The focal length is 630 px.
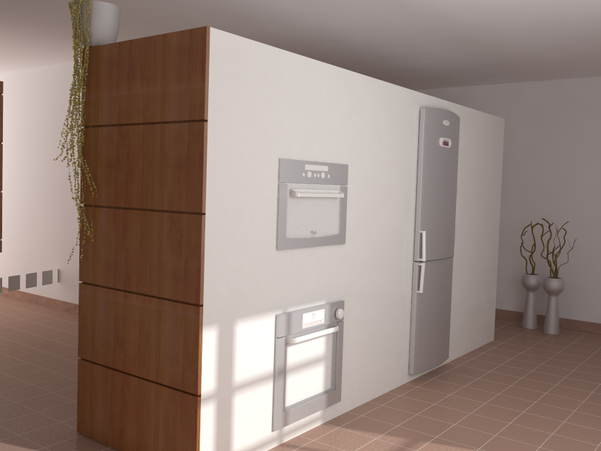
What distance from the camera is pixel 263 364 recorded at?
3.11 metres

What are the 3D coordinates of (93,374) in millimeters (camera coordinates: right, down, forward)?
(-1060, 763, 3220)

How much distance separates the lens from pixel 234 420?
296 centimetres

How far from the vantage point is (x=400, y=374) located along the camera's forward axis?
4.27m

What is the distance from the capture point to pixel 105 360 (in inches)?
124

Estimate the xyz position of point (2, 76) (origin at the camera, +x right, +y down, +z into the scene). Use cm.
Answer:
(-333, -167, 701)

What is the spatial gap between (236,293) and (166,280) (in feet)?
1.07

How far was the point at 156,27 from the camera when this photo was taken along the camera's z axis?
475cm

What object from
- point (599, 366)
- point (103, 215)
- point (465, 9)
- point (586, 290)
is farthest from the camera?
point (586, 290)

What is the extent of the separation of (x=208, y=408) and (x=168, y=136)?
123 centimetres

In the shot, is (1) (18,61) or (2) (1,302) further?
(2) (1,302)

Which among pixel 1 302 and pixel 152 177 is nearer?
pixel 152 177

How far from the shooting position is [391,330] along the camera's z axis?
4.14m

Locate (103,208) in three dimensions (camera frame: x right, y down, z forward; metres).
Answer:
(-0.98, -0.08, 3.13)

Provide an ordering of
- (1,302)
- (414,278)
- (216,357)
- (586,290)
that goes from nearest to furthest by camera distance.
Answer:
(216,357) → (414,278) → (586,290) → (1,302)

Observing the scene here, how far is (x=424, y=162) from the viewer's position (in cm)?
428

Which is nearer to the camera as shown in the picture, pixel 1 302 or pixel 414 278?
pixel 414 278

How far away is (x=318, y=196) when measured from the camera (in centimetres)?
329

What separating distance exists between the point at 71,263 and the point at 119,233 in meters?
3.56

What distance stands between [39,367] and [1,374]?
26 centimetres

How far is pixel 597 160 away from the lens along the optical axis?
6.09m

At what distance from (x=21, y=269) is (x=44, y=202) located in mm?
861

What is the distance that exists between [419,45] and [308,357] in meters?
2.86
